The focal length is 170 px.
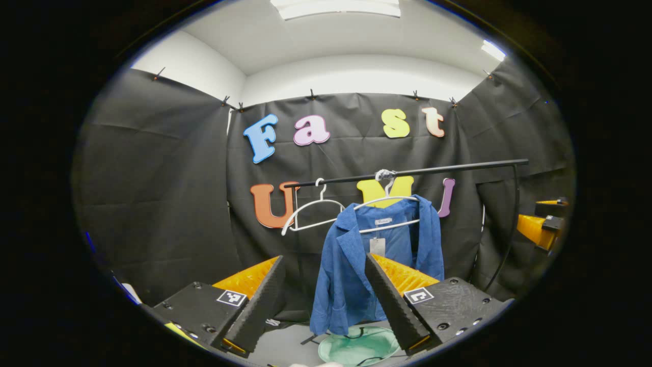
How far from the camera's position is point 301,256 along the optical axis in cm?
88.8

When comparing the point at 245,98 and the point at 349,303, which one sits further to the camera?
the point at 245,98

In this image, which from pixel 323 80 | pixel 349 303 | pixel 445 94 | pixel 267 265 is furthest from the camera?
pixel 323 80

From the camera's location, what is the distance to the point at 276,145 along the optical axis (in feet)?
3.113

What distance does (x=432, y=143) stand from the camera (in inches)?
32.61

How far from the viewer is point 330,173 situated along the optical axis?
0.928 meters

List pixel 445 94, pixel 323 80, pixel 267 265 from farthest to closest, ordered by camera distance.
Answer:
pixel 323 80 > pixel 445 94 > pixel 267 265

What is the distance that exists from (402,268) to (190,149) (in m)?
1.054

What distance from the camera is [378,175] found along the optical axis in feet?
1.503

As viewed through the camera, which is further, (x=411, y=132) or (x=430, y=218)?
(x=411, y=132)

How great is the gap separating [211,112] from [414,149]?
1360mm

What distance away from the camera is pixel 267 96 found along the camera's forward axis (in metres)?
1.405

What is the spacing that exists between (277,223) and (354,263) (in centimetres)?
63.7

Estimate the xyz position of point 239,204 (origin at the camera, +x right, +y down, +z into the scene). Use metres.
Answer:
(-0.543, 0.113, 0.915)

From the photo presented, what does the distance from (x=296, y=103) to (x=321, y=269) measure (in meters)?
1.106

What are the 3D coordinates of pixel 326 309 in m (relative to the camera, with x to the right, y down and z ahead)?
(0.003, 0.456, 0.396)

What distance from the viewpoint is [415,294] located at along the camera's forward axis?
6.1 centimetres

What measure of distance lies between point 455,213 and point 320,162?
920 millimetres

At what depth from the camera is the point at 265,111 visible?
973 mm

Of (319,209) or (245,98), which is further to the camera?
(245,98)

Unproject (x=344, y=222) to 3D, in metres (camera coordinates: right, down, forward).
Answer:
(0.049, 0.103, 0.422)

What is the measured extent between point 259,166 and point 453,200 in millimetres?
1227

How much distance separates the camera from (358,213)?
1.517 feet
